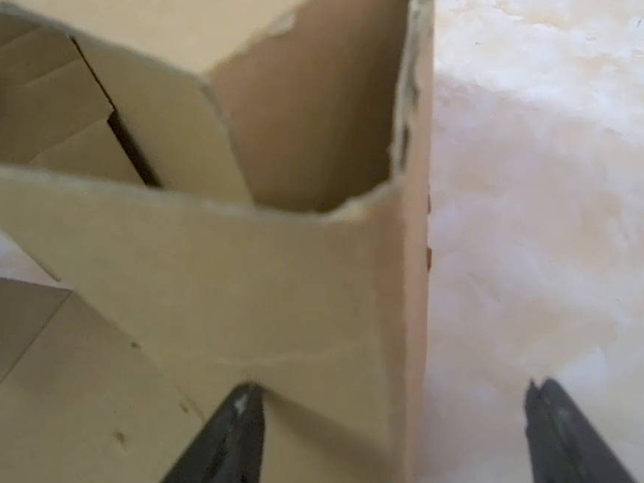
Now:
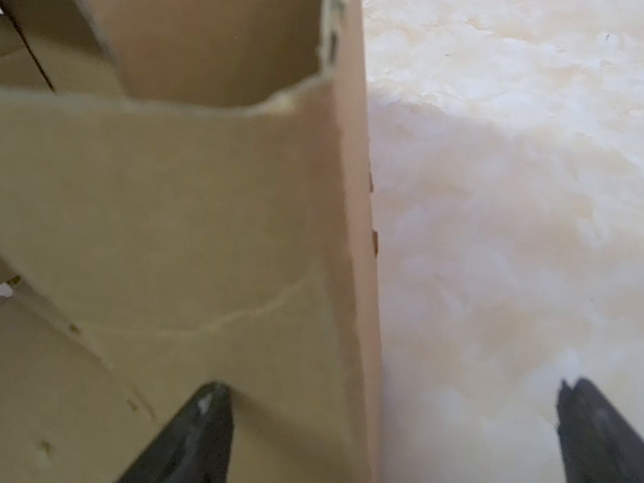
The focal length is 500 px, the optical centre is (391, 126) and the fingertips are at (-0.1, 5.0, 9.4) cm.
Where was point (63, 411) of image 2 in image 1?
[133, 408]
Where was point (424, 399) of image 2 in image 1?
[461, 392]
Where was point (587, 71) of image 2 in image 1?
[617, 61]
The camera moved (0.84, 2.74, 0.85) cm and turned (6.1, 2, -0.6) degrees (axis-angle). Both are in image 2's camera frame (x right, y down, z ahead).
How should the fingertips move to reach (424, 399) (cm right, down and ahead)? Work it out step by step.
Match in image 1: (461, 392)
Lens distortion: small
Corrected for the turn = (461, 392) rotated by (-6.1, -2, 0.6) degrees = (444, 464)
Disparity in y = 464 − 399 = 65 px
Pixels from centre = 464 − 126 = 338 px
Depth = (focal length × move down − pixels from centre × move ahead) ÷ disparity = (500 × 2.74 − 338 × 0.85) ÷ 65 = (1370 − 287.3) ÷ 65 = 1082.7 ÷ 65 = 16.7 cm
Right of the camera ≈ 1.1 cm
Down from the camera ≈ 8.6 cm
From the fingertips = (right, down, depth) − fingertips = (1.1, 8.6, 16.7) − (-0.1, 5.0, 9.4) = (1.2, 3.6, 7.3) cm
Between the fingers? no
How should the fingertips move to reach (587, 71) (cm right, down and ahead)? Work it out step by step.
Match in image 1: (617, 61)
Lens distortion: small
Corrected for the turn = (617, 61) rotated by (-6.1, -2, 0.6) degrees = (595, 117)
Disparity in y = 117 − 71 = 46 px
Pixels from centre = 117 − 126 = -9 px
Depth = (focal length × move down − pixels from centre × move ahead) ÷ disparity = (500 × 2.74 − (-9) × 0.85) ÷ 46 = (1370 − (-7.65)) ÷ 46 = 1377.65 ÷ 46 = 29.9 cm
Right of the camera ≈ 11.8 cm
Down from the camera ≈ -3.1 cm
From the fingertips = (right, down, depth) − fingertips = (11.8, -3.1, 29.9) − (-0.1, 5.0, 9.4) = (11.9, -8.1, 20.5) cm
Between the fingers? no
